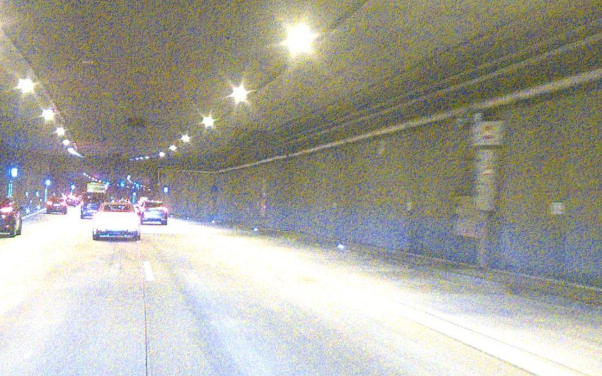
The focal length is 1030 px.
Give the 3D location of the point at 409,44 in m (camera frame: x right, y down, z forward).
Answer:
(2.38, -3.03, 23.23)

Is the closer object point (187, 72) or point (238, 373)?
point (238, 373)

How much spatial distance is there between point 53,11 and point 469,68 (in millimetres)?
8958

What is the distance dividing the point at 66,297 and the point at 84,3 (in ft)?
20.2

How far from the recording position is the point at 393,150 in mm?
31564

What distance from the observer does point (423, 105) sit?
92.5 feet

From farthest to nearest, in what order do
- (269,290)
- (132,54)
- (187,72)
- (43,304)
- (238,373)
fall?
(187,72) > (132,54) > (269,290) > (43,304) > (238,373)

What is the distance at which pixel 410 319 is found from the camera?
13705mm

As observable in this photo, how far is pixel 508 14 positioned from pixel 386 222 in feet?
44.3

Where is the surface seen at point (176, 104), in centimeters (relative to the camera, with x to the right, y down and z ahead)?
(-479, -305, 3942)

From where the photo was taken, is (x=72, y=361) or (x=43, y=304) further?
(x=43, y=304)

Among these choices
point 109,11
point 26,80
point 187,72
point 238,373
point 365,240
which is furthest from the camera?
point 365,240

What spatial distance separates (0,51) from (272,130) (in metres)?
24.2

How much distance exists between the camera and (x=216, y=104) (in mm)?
38838

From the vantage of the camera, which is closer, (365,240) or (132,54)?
(132,54)

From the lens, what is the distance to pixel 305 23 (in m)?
20.8

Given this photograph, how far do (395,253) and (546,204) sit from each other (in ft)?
26.5

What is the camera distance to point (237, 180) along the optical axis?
227 ft

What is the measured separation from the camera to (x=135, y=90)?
34.9 m

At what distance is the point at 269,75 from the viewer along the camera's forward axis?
1175 inches

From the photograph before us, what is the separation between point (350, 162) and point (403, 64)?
1089cm

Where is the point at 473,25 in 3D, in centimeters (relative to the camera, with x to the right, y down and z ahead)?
(334, -303, 2062)

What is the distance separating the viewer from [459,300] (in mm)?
16365
